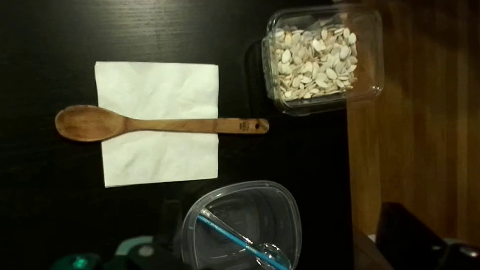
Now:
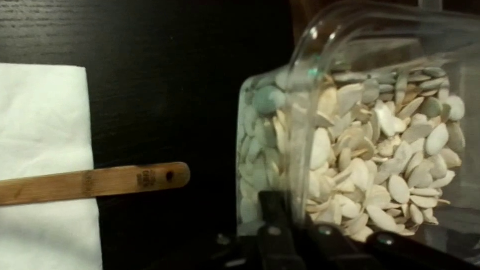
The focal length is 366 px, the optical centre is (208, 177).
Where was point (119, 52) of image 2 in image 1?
[236, 57]
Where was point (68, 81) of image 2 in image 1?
[209, 72]
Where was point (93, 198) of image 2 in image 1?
[216, 133]
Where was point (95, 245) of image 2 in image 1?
[215, 159]
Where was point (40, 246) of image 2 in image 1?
[190, 154]
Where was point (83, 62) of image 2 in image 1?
[217, 62]
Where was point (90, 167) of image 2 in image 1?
[216, 117]
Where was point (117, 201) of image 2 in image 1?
[227, 137]
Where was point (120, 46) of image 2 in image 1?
[236, 54]
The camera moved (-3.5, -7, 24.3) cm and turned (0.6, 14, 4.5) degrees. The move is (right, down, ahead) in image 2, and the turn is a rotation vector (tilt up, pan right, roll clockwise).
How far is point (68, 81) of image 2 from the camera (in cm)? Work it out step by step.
Match in image 1: (209, 72)
Lens distortion: small
With the camera's turn undone = (209, 72) rotated by (-0.6, -14, -4.5) degrees = (110, 77)
Shift in x = 110 - 68 = 42 px
Pixels from centre = 110 - 208 = -98 px
Depth = (focal length * move right - pixels from centre * move ahead) / shift = (366 * (-3.5) - (-98) * 24.3) / 42 = (-1281 - (-2381.4)) / 42 = 1100.4 / 42 = 26.2 cm
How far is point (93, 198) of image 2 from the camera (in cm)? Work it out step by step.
Match in image 1: (216, 133)
Lens distortion: small
With the camera's turn undone = (216, 133) rotated by (-0.6, -14, -4.5) degrees = (122, 139)
Shift in y = 139 - 198 = -59 px
Pixels from centre = 139 - 177 = -38 px
Depth = (focal length * move down - pixels from centre * move ahead) / shift = (366 * (-7) - (-38) * 24.3) / (-59) = (-2562 - (-923.4)) / (-59) = -1638.6 / (-59) = 27.8 cm
